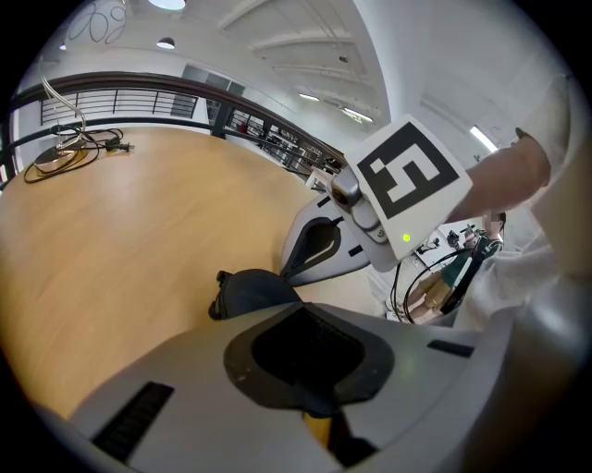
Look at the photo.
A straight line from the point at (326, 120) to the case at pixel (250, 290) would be 6.705 meters long.
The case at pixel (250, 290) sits 0.119 meters from the camera.
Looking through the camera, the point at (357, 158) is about 0.096 meters away.
